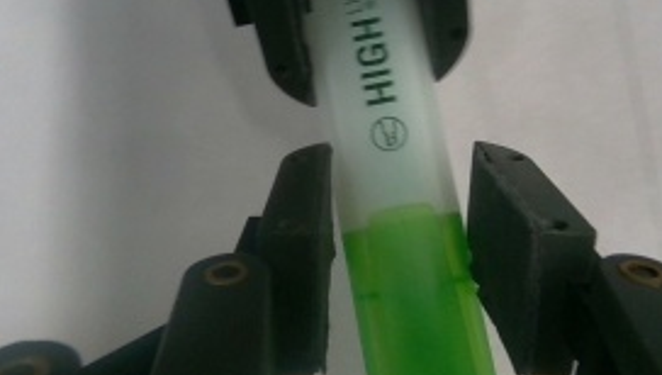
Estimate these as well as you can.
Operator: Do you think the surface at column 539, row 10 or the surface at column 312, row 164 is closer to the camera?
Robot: surface at column 312, row 164
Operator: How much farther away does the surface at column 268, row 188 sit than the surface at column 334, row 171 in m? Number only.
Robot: 0.057
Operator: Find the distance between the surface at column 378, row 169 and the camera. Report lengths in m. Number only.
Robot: 0.083
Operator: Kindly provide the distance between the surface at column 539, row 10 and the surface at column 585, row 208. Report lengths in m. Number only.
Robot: 0.059
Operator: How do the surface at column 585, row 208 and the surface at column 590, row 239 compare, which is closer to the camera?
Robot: surface at column 590, row 239
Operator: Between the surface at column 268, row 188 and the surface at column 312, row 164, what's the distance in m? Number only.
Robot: 0.059
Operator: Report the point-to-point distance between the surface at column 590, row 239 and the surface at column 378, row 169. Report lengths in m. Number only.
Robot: 0.032
